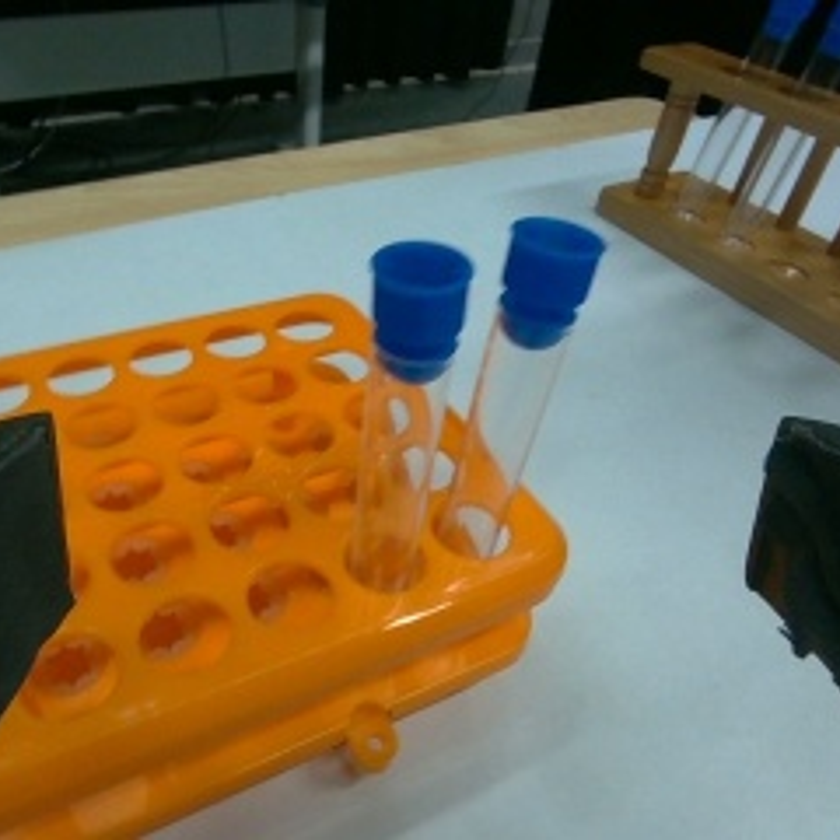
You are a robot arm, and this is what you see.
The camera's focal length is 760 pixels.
What's the end-to-end length of the blue cap near (554, 253) in inches?
Answer:
0.9 inches
What is the direct line distance between the blue-capped test tube near (421, 271) and the blue cap near (554, 253) in inches?
Answer:
0.9 inches
Give me the width of the blue cap near (554, 253), please. Report lengths in inches.
Answer:
0.6 inches
which of the bright orange rack and the blue-capped test tube near (421, 271) does the camera see from farther away
Answer:
the bright orange rack
